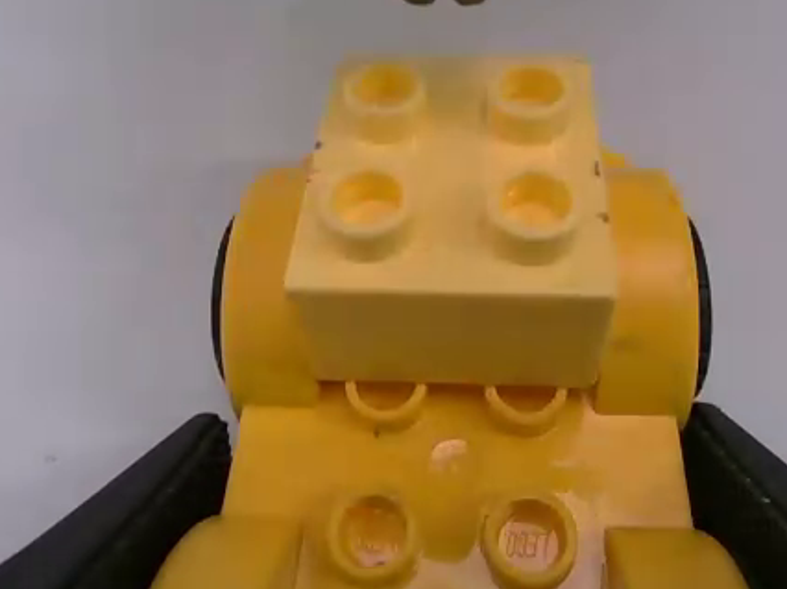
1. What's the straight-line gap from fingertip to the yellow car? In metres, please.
0.018 meters.
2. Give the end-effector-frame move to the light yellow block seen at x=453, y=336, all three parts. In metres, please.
Right: 0.000 meters, up: 0.026 meters, back: 0.010 meters.
